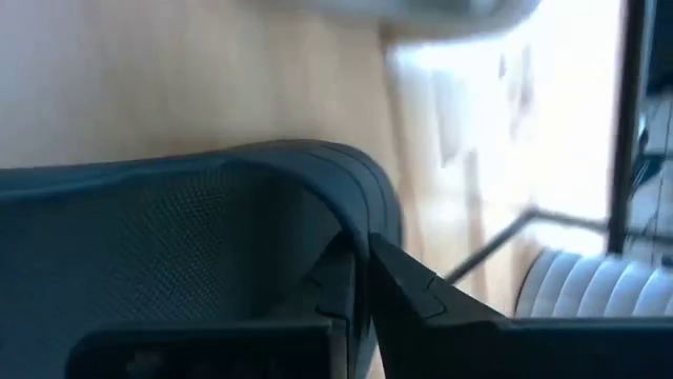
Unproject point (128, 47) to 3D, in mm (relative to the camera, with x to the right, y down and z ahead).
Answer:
(-77, -53, 126)

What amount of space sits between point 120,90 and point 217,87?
0.119 feet

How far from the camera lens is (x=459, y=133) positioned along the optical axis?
25.0 cm

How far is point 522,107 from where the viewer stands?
29.8 cm

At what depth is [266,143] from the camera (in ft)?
0.534

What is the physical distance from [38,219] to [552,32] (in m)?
0.392

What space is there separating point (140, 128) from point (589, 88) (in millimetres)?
451

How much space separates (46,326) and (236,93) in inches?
4.54

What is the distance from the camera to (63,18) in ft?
0.374

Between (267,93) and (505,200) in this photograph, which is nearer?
(267,93)

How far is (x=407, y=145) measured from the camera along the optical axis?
22.0cm

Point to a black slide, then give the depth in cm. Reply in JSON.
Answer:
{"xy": [190, 242], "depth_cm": 14.6}

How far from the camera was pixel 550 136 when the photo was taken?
34.0 centimetres

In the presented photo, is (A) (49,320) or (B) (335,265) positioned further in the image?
(A) (49,320)

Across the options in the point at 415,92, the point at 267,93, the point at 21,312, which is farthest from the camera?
the point at 415,92

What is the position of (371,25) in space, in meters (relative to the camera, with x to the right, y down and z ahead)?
(0.020, -0.091, 0.189)

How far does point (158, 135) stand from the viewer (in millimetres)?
136

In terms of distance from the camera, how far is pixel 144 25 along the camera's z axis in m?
0.127
